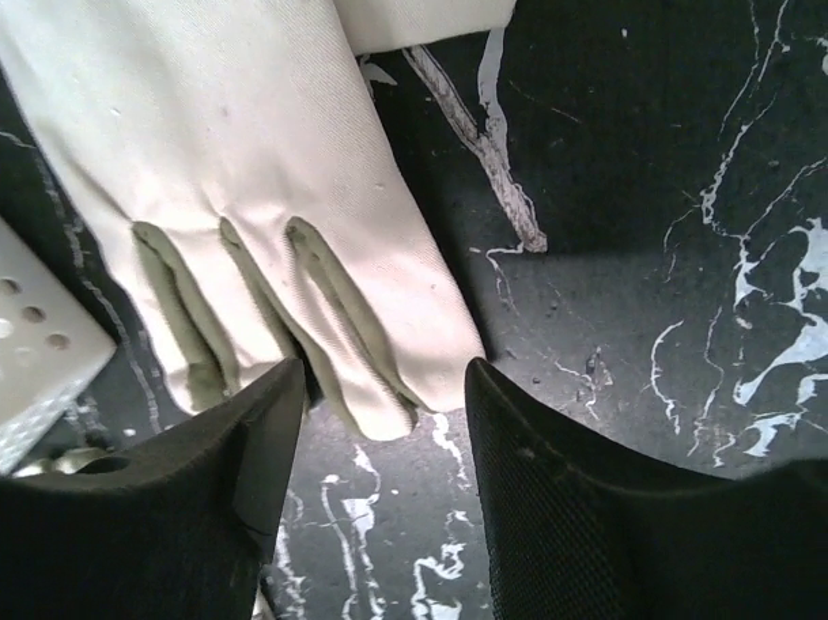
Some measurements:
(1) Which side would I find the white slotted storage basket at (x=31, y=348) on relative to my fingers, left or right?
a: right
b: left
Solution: b
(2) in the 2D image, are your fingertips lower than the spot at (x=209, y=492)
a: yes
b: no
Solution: b
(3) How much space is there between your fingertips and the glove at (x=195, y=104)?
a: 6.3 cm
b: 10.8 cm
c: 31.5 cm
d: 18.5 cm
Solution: b
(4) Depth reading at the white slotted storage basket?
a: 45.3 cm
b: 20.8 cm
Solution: b
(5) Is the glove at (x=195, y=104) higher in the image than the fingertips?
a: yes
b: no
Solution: a
